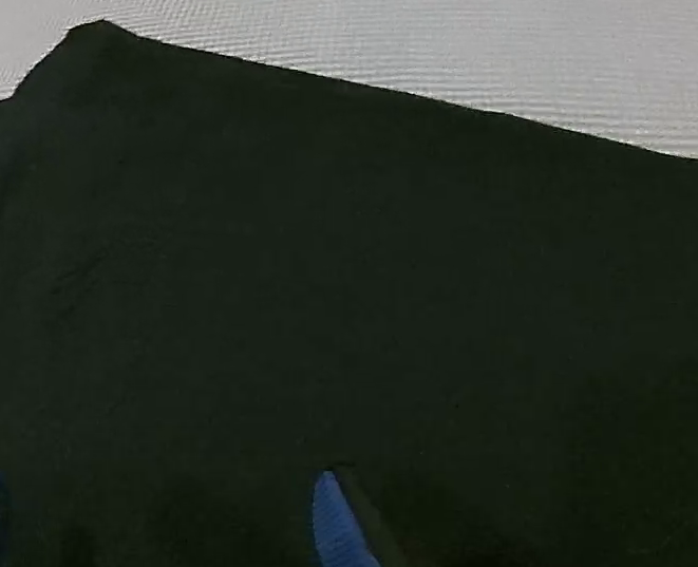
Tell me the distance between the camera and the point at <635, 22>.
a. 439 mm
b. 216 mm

b

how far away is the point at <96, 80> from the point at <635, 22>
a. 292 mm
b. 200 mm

b

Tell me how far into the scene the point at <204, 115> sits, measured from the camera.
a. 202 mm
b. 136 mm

a

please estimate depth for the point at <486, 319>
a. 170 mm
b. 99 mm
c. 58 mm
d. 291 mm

a

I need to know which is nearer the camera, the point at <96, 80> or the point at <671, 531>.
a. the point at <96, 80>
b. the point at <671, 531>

b

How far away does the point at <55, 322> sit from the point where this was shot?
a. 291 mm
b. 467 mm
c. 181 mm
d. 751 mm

c

